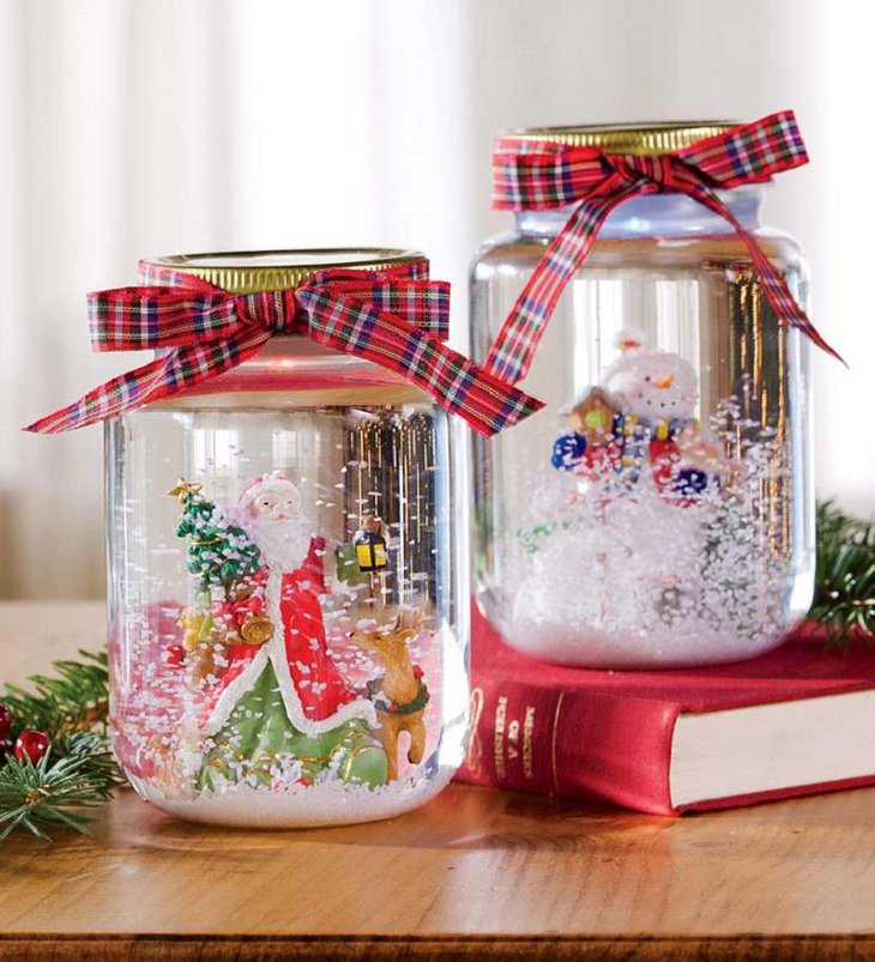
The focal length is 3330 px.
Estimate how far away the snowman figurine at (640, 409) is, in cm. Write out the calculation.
Opposite edges: (578, 400), (729, 472)
Real size ~ 5.9 cm
Apparent size = sqrt((729 - 578)**2 + (472 - 400)**2) = 167 px
Depth = focal length * real size / apparent size = 3330 * 5.9 / 167 = 117.6 cm
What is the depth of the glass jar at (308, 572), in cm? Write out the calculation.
Opposite edges: (286, 249), (286, 825)
Real size ~ 18.2 cm
Apparent size = 825 - 249 = 576 px
Depth = focal length * real size / apparent size = 3330 * 18.2 / 576 = 105.2 cm
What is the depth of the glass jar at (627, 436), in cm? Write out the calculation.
Opposite edges: (641, 195), (641, 667)
Real size ~ 16.9 cm
Apparent size = 667 - 195 = 472 px
Depth = focal length * real size / apparent size = 3330 * 16.9 / 472 = 119.2 cm
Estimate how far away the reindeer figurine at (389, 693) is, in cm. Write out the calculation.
Opposite edges: (357, 629), (396, 779)
Real size ~ 4.9 cm
Apparent size = sqrt((396 - 357)**2 + (779 - 629)**2) = 155 px
Depth = focal length * real size / apparent size = 3330 * 4.9 / 155 = 105.3 cm
